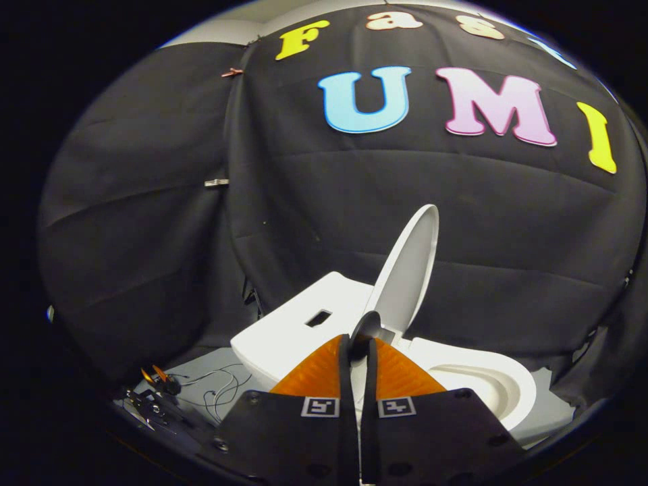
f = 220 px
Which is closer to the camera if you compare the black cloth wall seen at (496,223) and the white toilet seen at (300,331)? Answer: the white toilet
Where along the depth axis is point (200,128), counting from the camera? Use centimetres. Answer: 74.6 centimetres
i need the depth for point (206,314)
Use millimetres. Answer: 961 millimetres
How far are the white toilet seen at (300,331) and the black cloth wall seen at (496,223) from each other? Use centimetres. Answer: 61.1 centimetres
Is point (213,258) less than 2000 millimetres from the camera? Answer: yes
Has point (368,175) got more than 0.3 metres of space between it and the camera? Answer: yes
